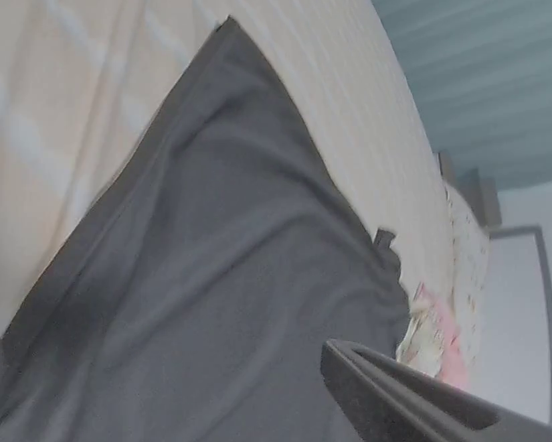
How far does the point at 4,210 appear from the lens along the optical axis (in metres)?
0.13

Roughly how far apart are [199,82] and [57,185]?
0.446ft

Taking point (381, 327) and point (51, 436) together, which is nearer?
point (51, 436)

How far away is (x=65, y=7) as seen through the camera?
15.9 centimetres

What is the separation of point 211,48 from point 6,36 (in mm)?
171

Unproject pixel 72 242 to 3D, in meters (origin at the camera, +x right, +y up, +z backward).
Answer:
(-0.097, -0.013, -0.149)

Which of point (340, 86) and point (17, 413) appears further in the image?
point (340, 86)

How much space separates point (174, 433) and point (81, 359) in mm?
88

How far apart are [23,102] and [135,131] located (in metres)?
0.07

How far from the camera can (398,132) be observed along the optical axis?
91.2 cm

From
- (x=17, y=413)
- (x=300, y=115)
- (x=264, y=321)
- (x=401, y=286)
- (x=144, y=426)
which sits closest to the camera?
(x=17, y=413)

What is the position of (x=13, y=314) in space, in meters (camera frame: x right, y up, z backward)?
(-0.115, -0.047, -0.127)

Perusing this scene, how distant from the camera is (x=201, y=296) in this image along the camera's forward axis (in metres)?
0.23

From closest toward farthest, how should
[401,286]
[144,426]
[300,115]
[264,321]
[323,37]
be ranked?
[144,426] → [264,321] → [300,115] → [323,37] → [401,286]

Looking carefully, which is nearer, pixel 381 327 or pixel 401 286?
pixel 381 327

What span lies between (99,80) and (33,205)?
89mm

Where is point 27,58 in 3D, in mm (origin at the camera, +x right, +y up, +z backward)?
(-126, 86, -138)

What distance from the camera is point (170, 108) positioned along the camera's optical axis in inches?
8.48

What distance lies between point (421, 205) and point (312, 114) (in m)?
0.72

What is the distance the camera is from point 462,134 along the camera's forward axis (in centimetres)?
181.9

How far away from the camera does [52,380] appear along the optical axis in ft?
0.43

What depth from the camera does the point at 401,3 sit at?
1344mm

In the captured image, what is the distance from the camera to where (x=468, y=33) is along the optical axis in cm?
139.3
